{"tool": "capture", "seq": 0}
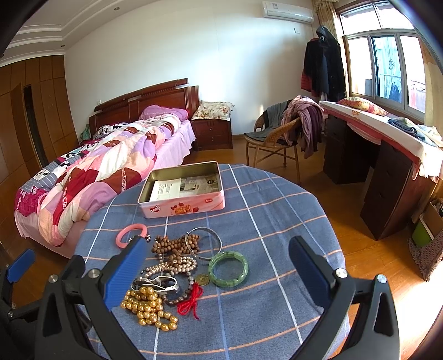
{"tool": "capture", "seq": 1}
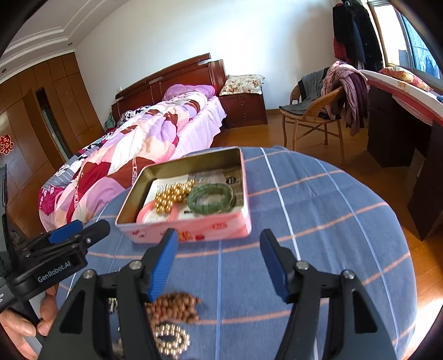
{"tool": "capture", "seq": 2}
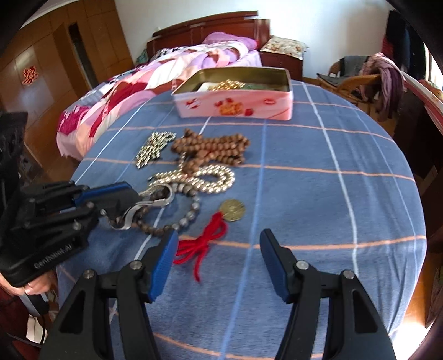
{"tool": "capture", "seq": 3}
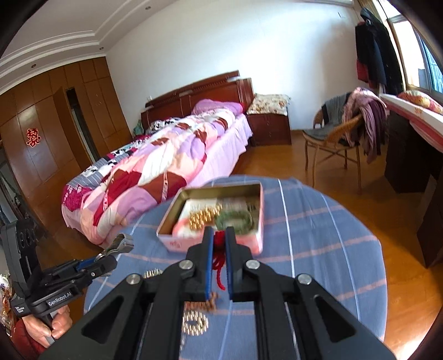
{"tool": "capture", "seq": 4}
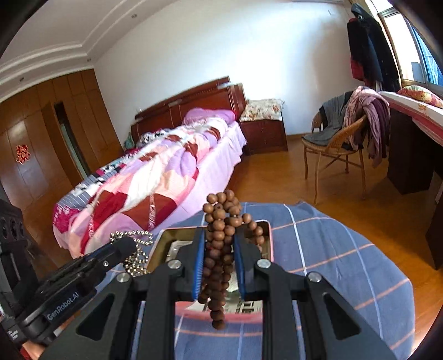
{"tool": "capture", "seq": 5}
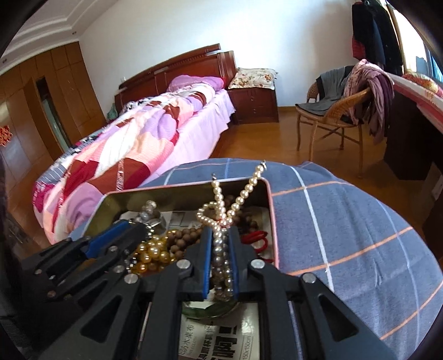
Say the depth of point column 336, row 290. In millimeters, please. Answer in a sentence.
That's 91 millimetres.

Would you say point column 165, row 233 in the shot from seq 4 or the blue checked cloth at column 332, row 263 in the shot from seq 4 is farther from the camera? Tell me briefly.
Probably point column 165, row 233 in the shot from seq 4.

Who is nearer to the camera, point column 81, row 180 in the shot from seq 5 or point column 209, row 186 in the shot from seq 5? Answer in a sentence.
Point column 209, row 186 in the shot from seq 5 is closer to the camera.

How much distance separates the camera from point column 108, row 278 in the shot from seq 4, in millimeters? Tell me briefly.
About 276 millimetres.

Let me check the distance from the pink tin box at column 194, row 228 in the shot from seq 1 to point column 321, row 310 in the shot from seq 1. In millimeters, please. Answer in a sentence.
That's roughly 175 millimetres.

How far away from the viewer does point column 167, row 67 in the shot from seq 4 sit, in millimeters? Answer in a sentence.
It's roughly 2067 millimetres from the lens.

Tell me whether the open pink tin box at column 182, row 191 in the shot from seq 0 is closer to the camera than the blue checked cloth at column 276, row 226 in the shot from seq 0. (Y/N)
N

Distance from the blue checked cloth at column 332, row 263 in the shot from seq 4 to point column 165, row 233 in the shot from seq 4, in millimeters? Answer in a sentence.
My estimate is 293 millimetres.

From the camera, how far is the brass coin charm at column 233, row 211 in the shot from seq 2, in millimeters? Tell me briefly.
Approximately 151 millimetres.

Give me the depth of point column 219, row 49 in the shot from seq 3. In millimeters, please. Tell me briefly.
Approximately 1831 millimetres.

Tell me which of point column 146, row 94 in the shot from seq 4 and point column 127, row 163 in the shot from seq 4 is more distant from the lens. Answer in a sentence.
Point column 146, row 94 in the shot from seq 4, it's more distant.

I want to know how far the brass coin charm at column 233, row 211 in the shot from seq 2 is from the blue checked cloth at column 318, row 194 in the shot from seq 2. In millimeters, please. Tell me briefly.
Around 87 millimetres.

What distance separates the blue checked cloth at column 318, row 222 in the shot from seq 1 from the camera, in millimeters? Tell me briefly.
Approximately 184 millimetres.

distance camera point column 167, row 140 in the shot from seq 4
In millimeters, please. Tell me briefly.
1570 millimetres from the camera.

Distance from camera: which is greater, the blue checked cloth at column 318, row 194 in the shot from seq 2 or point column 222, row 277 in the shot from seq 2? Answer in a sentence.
That would be the blue checked cloth at column 318, row 194 in the shot from seq 2.

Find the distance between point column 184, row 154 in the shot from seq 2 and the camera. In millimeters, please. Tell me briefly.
Roughly 197 millimetres.

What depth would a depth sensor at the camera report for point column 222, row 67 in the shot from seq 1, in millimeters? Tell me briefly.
Roughly 1739 millimetres.

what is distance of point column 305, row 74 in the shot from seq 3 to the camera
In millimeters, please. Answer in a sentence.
Its depth is about 1652 millimetres.

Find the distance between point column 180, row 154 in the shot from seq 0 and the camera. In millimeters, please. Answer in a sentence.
The camera is 1652 millimetres from point column 180, row 154 in the shot from seq 0.

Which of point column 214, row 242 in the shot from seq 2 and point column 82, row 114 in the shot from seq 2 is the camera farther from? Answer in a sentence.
That would be point column 82, row 114 in the shot from seq 2.

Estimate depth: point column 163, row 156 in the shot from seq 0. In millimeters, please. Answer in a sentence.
It's roughly 1245 millimetres from the lens.

